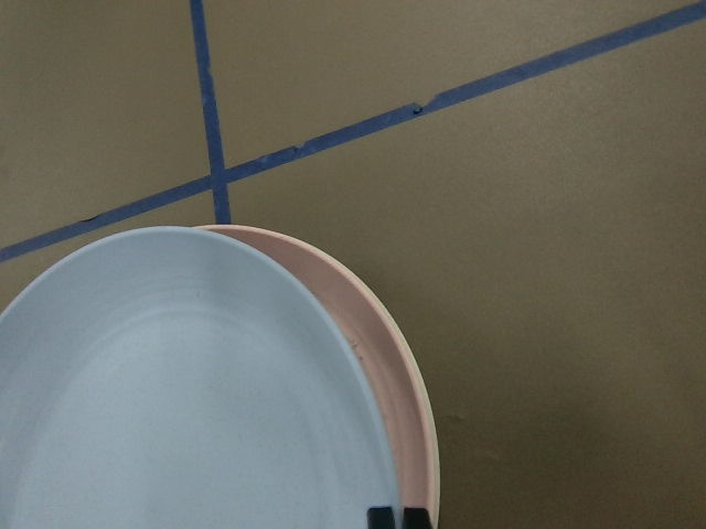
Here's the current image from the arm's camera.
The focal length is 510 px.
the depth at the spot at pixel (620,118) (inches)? 9.8 inches.
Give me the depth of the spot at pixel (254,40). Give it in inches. 13.1 inches.
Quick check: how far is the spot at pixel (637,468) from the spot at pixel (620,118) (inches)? 6.3 inches.
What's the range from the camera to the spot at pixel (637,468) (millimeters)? 206 millimeters.
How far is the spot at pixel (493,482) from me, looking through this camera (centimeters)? 22.0 centimeters.
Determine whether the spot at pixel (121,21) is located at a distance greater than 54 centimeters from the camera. No.
